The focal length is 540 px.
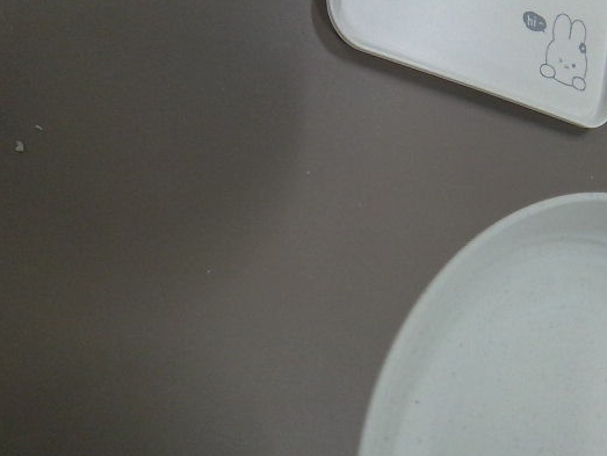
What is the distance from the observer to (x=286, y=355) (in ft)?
1.240

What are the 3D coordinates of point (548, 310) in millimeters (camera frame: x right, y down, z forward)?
(89, 30, 193)

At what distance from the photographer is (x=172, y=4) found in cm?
34.2

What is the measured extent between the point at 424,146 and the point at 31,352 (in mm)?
301

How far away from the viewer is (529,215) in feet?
0.606

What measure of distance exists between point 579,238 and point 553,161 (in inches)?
11.82

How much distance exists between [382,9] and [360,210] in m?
0.148

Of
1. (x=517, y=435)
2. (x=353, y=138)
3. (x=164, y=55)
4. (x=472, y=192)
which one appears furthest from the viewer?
(x=472, y=192)

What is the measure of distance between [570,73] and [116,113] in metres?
0.375

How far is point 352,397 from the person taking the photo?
0.398 metres

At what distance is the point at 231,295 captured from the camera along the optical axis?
362 mm

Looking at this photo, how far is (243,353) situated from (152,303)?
0.229 feet

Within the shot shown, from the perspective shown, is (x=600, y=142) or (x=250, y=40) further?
(x=600, y=142)

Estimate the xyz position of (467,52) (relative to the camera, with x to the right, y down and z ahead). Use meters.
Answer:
(0.129, -0.138, 0.423)

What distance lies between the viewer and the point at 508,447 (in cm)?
18.3

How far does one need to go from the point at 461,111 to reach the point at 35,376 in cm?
35.1

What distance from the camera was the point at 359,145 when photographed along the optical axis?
0.394m

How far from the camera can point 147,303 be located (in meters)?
0.343

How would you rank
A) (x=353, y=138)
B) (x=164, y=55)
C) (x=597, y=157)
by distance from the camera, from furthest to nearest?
(x=597, y=157) > (x=353, y=138) > (x=164, y=55)

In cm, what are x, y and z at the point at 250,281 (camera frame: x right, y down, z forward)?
(-3.6, 3.6, 36.7)

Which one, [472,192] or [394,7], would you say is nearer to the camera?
[394,7]

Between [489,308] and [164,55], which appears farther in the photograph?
[164,55]

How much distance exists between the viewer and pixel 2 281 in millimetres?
314
